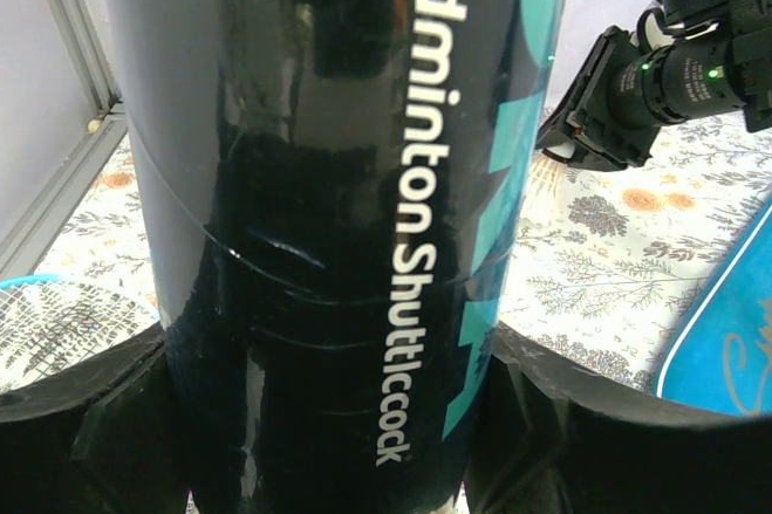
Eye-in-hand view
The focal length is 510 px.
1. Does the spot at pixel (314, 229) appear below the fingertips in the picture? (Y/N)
N
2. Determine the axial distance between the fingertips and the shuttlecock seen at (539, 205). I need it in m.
0.284 m
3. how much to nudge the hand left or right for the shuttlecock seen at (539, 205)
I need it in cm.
Right: 20.5 cm
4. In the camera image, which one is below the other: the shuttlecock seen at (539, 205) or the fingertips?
The fingertips
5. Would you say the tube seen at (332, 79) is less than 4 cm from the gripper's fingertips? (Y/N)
N
